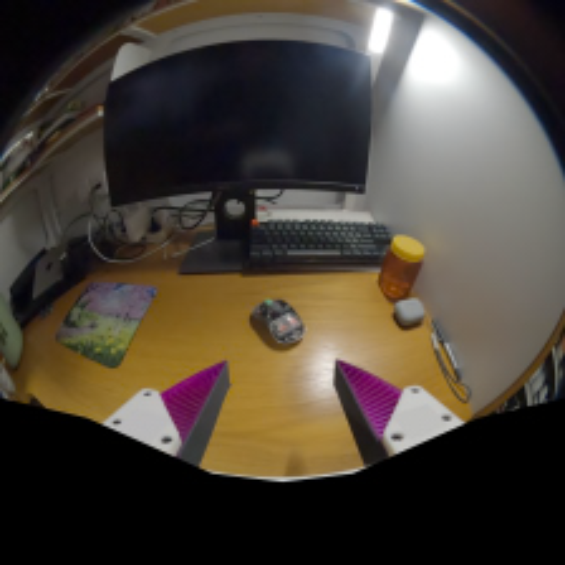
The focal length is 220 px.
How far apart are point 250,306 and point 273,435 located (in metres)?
0.236

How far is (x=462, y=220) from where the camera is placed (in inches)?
10.98

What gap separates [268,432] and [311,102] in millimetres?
531

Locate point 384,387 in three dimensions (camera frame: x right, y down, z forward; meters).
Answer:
(0.059, 0.062, 0.108)

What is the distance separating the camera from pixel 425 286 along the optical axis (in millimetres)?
409

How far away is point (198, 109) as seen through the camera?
284 mm

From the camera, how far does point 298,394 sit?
28.2 cm

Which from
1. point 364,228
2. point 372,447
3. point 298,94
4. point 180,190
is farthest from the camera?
point 364,228

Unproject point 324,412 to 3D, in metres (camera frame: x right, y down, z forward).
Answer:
(0.056, 0.179, 0.260)

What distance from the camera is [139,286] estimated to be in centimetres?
43.3

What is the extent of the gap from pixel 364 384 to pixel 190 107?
1.541ft

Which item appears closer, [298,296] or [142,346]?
[142,346]

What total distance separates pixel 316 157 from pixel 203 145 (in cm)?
21.4

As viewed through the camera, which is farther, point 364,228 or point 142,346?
point 364,228

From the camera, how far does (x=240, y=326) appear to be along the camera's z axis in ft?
1.217

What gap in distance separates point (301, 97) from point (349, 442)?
1.815ft

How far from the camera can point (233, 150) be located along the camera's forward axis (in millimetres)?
344

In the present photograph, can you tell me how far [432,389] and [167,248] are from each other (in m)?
0.699

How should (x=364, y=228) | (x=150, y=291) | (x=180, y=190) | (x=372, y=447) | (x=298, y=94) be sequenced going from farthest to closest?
1. (x=364, y=228)
2. (x=150, y=291)
3. (x=180, y=190)
4. (x=298, y=94)
5. (x=372, y=447)

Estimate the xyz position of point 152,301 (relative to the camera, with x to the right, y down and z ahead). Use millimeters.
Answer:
(-272, 41, 402)

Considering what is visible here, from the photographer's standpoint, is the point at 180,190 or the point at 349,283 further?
the point at 349,283

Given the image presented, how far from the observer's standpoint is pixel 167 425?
0.072 metres

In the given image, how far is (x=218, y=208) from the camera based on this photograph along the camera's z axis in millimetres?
505
